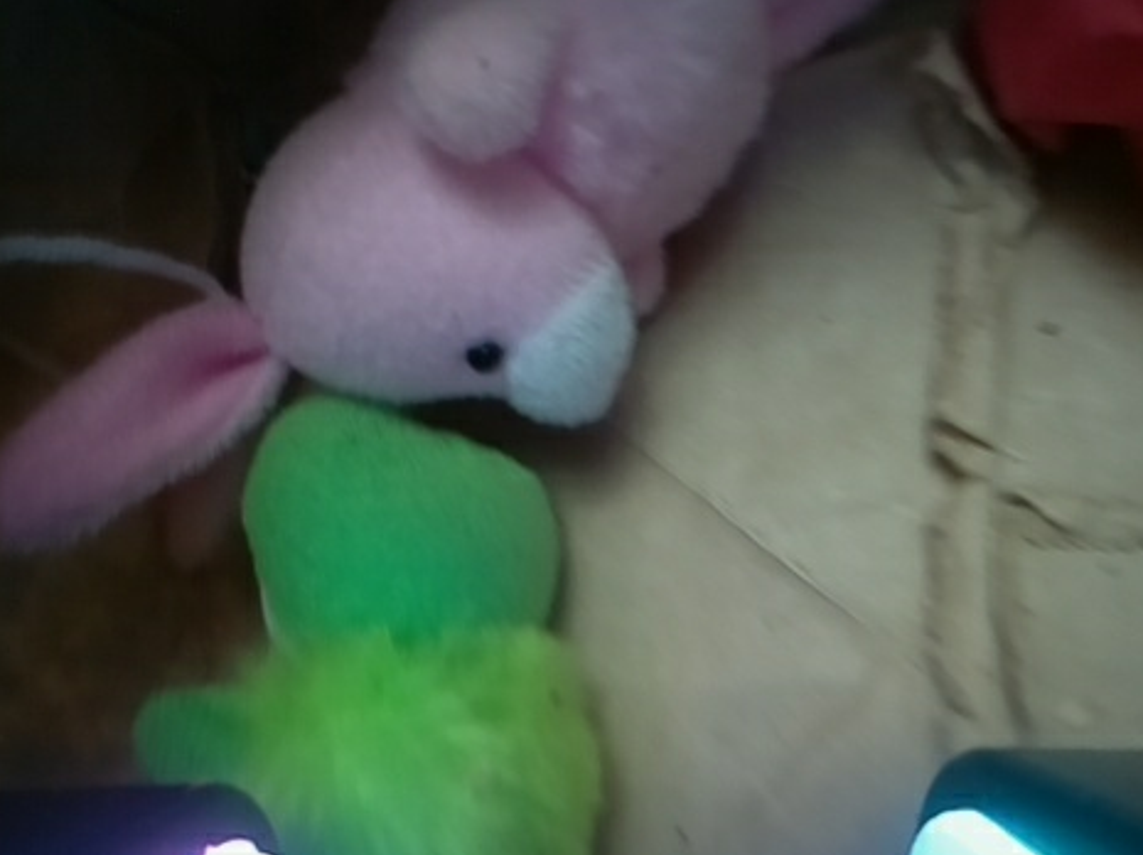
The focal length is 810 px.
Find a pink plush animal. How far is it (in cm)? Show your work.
Location: (455, 232)
Edge pixels: (315, 115), (620, 377)
Span in pixels = sqrt((620 - 315)**2 + (377 - 115)**2) = 402 px
Real span ~ 4.2 cm
Depth = focal length * real span / span in pixels = 810 * 4.2 / 402 = 8.5 cm
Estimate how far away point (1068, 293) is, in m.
0.098
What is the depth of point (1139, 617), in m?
0.087
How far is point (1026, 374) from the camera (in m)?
0.098
